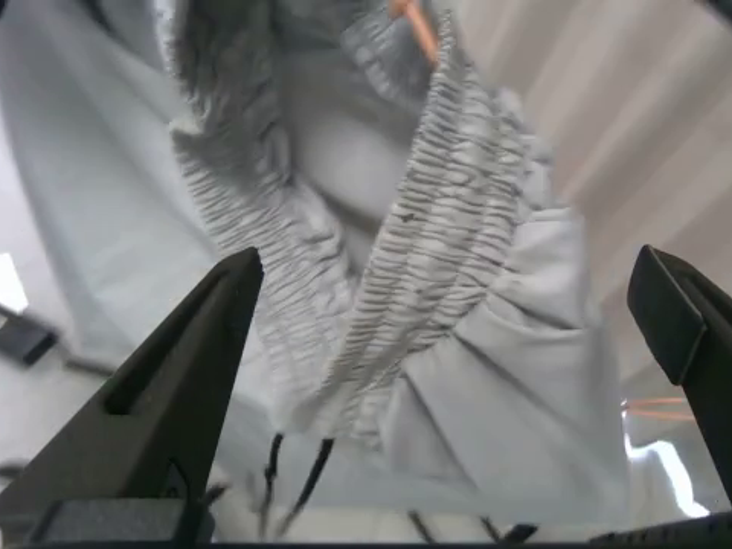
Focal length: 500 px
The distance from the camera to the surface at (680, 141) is 38.2 in.
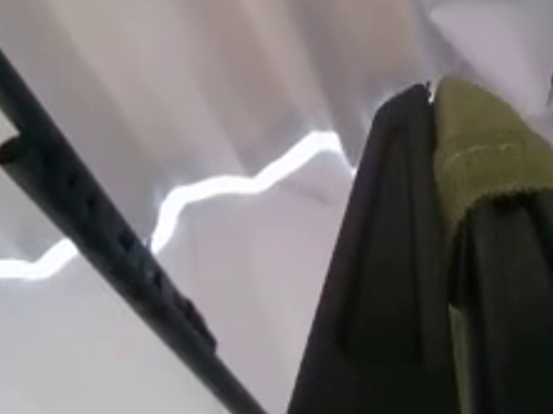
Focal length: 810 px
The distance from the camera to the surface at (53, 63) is 46.8 in.
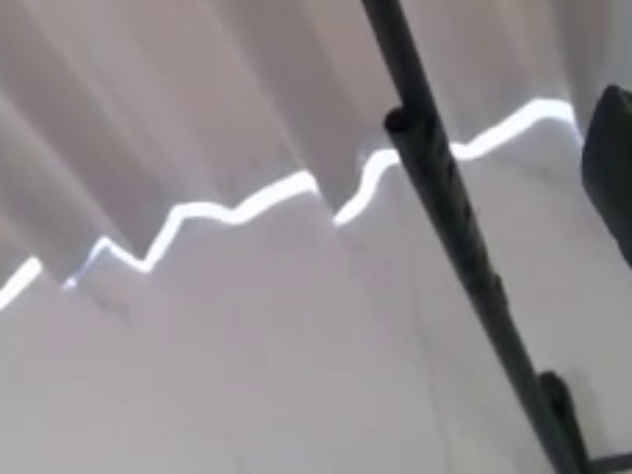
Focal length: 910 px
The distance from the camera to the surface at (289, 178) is 59.8 in.
